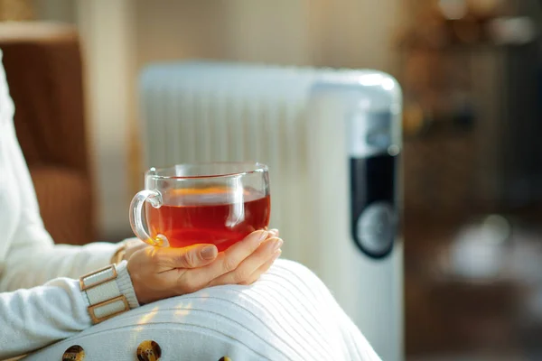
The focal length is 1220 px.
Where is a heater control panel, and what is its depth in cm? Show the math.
Pixel: (373, 182)
Edge pixels: (371, 114), (375, 256)
Apparent size = √((375 − 371)² + (256 − 114)²) = 142 px
Real size ≈ 18.7 cm
Depth = focal length × real size ÷ apparent size = 1220 × 18.7 ÷ 142 = 160.7 cm
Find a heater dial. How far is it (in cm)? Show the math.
Pixel: (376, 228)
Edge pixels: (371, 254), (381, 202)
Apparent size = √((381 − 371)² + (254 − 202)²) = 53 px
Real size ≈ 6.9 cm
Depth = focal length × real size ÷ apparent size = 1220 × 6.9 ÷ 53 = 158.8 cm
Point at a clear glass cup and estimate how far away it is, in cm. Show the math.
Pixel: (200, 204)
Edge pixels: (130, 215), (269, 195)
Apparent size = √((269 − 130)² + (215 − 195)²) = 140 px
Real size ≈ 11.6 cm
Depth = focal length × real size ÷ apparent size = 1220 × 11.6 ÷ 140 = 101.1 cm
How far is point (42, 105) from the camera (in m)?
1.95
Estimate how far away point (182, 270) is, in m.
1.00
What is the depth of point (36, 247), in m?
1.22
